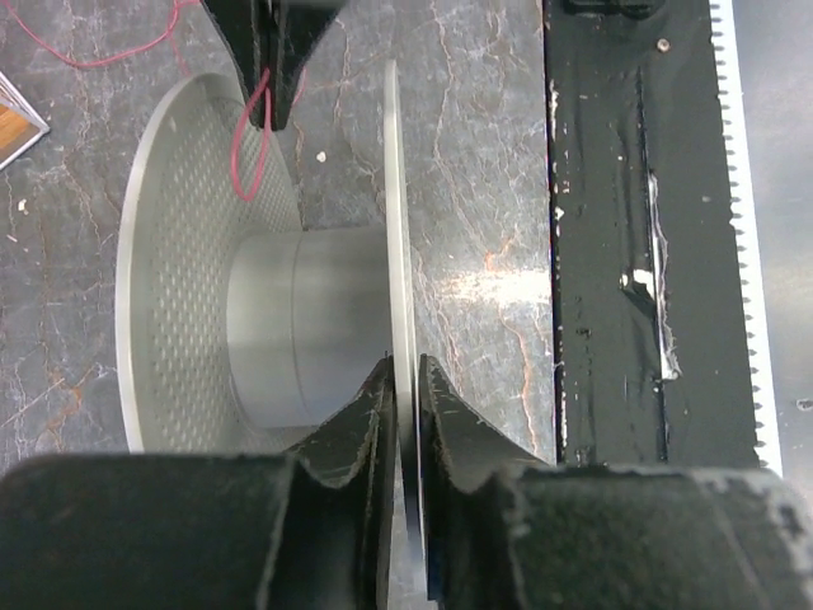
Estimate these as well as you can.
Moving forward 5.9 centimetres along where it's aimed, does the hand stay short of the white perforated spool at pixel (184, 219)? nope
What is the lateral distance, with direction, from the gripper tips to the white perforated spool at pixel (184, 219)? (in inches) 2.6 left
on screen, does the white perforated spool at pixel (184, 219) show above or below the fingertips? above
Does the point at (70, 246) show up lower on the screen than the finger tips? nope
